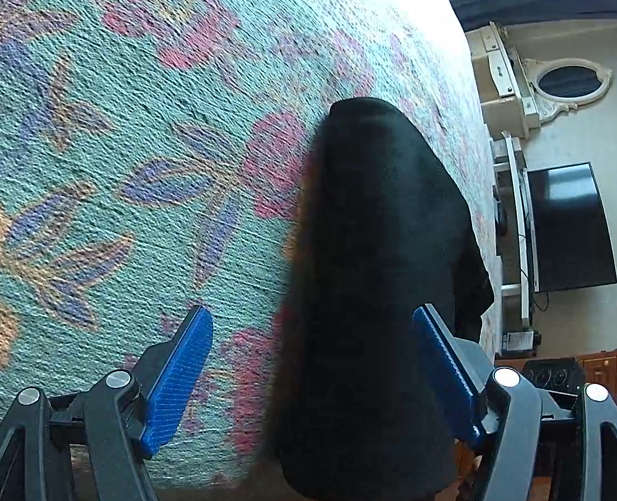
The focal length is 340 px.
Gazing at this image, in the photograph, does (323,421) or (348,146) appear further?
(348,146)

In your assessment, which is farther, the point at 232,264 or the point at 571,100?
the point at 571,100

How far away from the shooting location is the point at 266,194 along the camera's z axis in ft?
0.513

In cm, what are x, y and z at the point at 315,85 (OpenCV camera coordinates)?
(0.4, -10.3, 19.9)

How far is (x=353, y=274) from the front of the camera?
0.163 m

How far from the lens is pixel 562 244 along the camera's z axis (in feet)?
4.807

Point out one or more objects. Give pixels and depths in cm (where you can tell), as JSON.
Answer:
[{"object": "wall TV", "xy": [571, 228], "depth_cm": 147.1}, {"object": "oval mirror", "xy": [569, 78]}, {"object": "teal floral spread", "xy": [61, 100], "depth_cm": 8.0}]

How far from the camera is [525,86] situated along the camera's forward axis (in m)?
2.009

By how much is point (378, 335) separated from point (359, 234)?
5.0 centimetres

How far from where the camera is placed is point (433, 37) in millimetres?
577

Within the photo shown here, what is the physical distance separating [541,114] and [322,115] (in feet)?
8.536

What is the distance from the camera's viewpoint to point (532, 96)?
1983 millimetres

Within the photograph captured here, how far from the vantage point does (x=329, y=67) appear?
21.3 cm

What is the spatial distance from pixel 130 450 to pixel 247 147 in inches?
5.00

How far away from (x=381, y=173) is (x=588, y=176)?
216.3 cm

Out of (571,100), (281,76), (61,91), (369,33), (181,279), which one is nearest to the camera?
(61,91)

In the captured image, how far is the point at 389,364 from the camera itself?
0.144 meters

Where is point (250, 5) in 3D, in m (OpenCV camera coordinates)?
(-0.033, -0.135, 0.154)
